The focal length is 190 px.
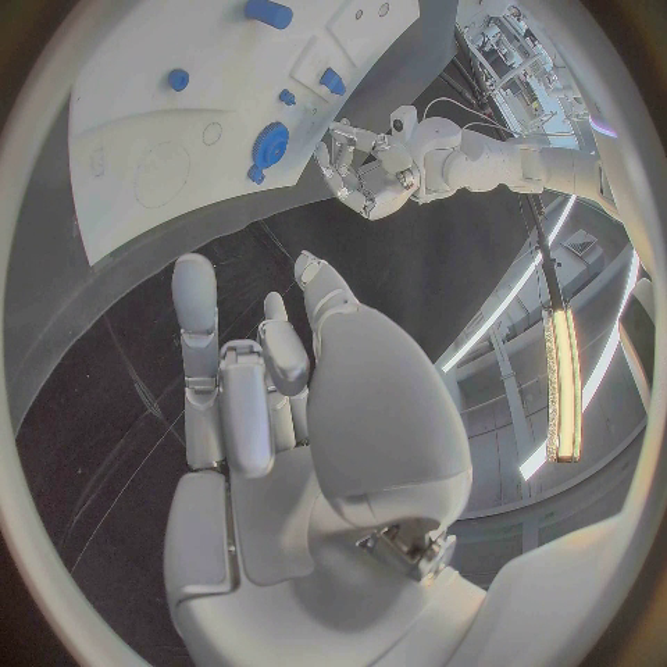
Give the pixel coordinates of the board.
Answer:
[138,113]

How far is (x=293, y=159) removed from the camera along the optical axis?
293 mm

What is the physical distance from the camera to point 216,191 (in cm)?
20.6

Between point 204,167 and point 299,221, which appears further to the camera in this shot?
point 299,221

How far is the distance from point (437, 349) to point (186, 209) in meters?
1.103

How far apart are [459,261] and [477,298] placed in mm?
189

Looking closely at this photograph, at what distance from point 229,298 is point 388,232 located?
0.728 metres

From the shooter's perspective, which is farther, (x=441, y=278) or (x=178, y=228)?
(x=441, y=278)

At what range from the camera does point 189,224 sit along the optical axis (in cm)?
20.6

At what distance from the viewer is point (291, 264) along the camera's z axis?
94.0 cm

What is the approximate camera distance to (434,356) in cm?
95.1

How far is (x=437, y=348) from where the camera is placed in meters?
0.922

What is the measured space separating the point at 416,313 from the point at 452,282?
0.218m

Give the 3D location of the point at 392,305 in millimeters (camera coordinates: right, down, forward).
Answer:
(328, -111, 896)

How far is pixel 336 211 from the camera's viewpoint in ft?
2.552

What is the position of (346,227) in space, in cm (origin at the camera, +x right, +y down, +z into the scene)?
(9.1, -38.4, 79.7)

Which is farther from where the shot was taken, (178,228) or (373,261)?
(373,261)

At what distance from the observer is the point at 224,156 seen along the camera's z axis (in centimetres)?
17.3
